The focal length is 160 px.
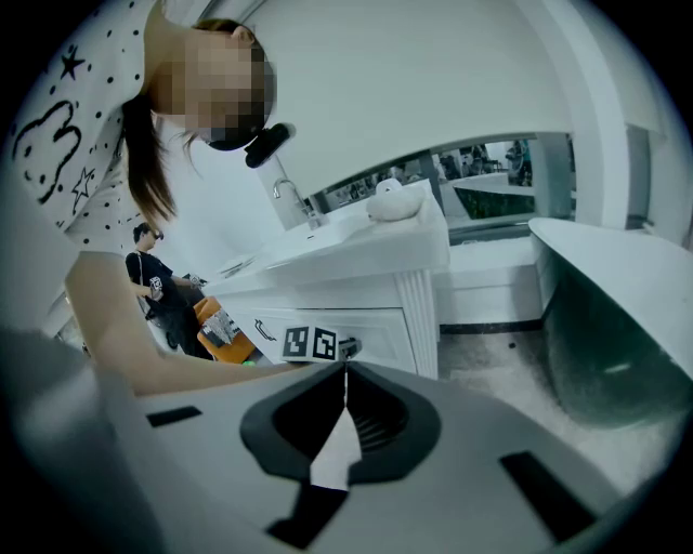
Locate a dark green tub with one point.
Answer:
(606, 324)

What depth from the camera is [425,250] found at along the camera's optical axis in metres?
0.167

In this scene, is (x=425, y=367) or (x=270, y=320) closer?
(x=425, y=367)

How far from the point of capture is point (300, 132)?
0.695 m

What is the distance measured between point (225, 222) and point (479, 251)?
173.3 centimetres

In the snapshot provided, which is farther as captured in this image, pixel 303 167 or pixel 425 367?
pixel 303 167

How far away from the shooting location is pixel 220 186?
913 millimetres

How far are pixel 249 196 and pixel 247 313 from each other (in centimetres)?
72.9

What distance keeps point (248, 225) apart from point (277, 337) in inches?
32.90

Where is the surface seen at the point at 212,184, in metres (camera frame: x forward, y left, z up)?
(0.932, 1.022, 0.718)

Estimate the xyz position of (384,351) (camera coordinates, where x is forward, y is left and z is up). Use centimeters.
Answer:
(35.9, -9.0, -17.2)

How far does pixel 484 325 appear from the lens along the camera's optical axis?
0.731 meters

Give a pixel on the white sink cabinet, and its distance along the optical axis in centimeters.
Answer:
[367,319], 32.0 centimeters

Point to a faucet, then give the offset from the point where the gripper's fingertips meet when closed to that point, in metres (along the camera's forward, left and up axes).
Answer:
(312,215), offset (0.595, 0.148, 0.336)

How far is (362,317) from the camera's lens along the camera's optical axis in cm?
32.2

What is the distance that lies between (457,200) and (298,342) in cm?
160.2

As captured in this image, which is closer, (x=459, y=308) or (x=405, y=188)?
(x=405, y=188)

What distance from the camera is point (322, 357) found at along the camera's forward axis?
263 mm

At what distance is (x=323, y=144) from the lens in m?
0.700

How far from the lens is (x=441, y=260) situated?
16.3 centimetres
